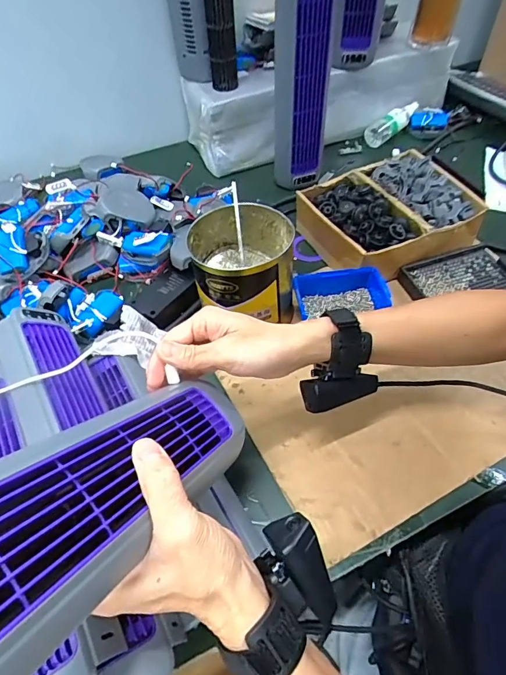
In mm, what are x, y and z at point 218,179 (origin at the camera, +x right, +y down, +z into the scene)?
(-62, -288, 777)

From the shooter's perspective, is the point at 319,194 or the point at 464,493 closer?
the point at 464,493

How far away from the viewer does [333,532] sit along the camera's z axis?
396mm

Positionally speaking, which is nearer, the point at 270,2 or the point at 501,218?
the point at 501,218

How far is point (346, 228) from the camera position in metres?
0.563

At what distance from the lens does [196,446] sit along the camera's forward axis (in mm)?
299

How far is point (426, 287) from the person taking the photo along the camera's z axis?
1.867 feet

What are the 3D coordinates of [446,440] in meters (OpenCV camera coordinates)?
(0.202, 0.108, 0.445)

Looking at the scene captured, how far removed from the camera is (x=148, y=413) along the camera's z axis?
0.945 feet

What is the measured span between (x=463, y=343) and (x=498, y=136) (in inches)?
26.22

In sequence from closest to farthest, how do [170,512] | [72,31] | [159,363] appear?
[170,512] → [159,363] → [72,31]

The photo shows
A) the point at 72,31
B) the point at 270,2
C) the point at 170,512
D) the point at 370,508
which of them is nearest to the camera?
the point at 170,512

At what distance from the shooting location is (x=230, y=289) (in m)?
0.463

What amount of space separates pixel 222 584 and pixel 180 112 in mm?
824

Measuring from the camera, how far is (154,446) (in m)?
0.247

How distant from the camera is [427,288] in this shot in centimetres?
56.6

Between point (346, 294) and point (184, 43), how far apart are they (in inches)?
19.92

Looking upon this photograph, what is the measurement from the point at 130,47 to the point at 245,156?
0.963 feet

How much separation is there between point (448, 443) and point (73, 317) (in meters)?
0.459

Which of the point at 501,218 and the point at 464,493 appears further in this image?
the point at 501,218

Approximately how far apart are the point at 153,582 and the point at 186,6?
2.532 feet

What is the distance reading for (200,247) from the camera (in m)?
0.526

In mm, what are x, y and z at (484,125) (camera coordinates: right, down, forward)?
(472, -432, 869)
